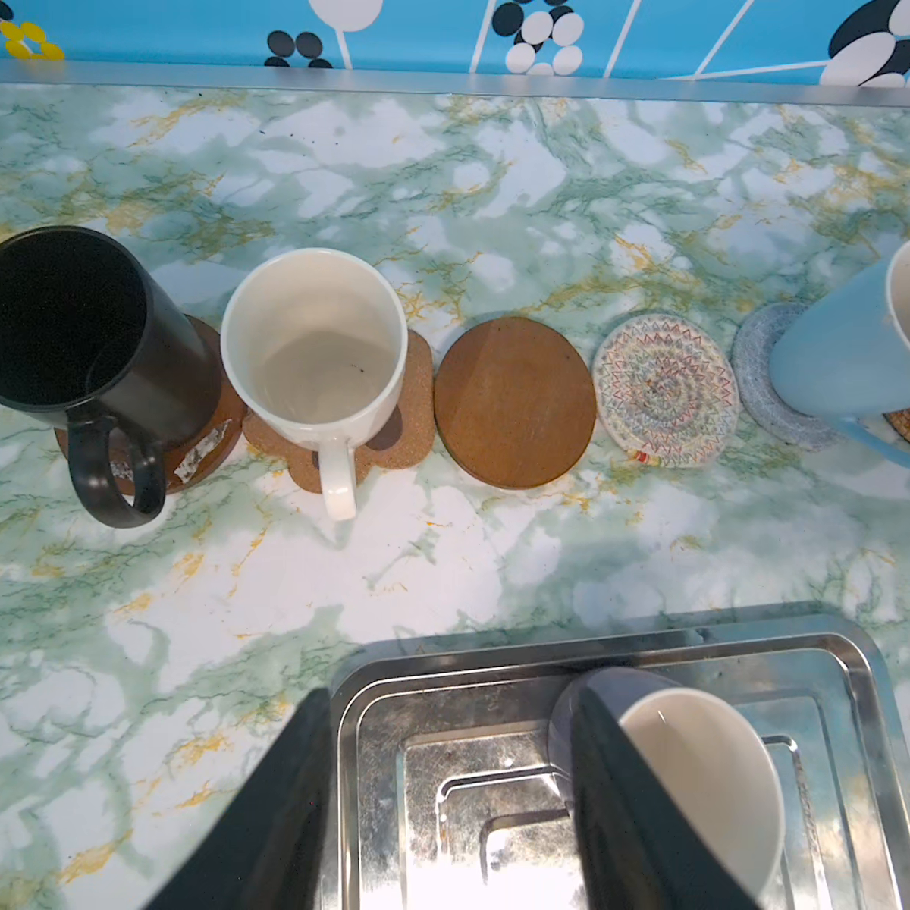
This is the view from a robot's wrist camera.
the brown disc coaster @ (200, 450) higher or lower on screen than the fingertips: higher
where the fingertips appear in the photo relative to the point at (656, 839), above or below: above
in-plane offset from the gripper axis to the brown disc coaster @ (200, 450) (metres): left: 0.145, then down: 0.063
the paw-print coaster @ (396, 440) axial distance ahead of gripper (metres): 0.229
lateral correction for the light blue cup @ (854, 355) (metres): right: 0.235
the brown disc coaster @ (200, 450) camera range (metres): 0.308
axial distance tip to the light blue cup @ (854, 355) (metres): 0.213
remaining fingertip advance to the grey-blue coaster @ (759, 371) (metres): 0.281
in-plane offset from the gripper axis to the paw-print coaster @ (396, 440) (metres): left: 0.027, then down: 0.068
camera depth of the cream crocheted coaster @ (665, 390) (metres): 0.355
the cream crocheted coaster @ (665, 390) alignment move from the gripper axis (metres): right: 0.157, then down: 0.051
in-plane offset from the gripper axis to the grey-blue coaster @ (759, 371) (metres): right: 0.229, then down: 0.044
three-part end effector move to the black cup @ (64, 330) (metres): left: 0.200, then up: 0.009, then forward: 0.202
